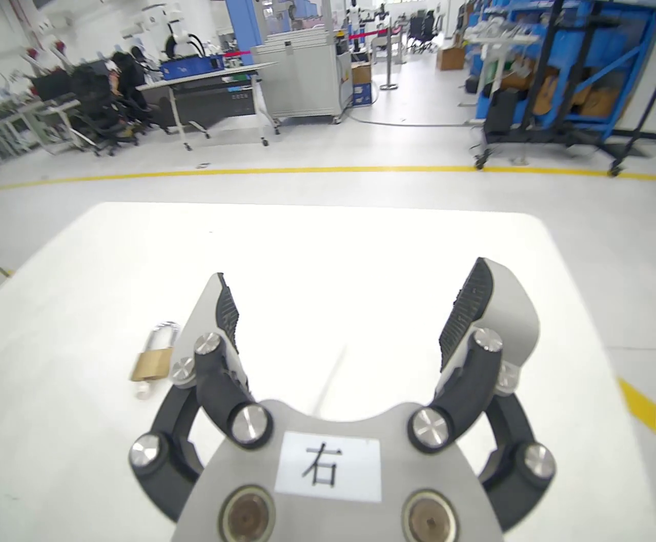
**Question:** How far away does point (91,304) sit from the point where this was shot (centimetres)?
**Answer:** 36.3 centimetres.

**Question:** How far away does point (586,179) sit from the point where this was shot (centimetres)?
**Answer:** 154.3 centimetres.

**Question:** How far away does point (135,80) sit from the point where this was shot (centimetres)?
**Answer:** 317.8 centimetres.

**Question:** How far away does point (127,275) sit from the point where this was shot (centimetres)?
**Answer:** 39.8 centimetres.

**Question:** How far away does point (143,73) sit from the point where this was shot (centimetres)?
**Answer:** 321.5 centimetres.

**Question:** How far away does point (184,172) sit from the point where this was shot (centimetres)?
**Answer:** 251.6 centimetres.

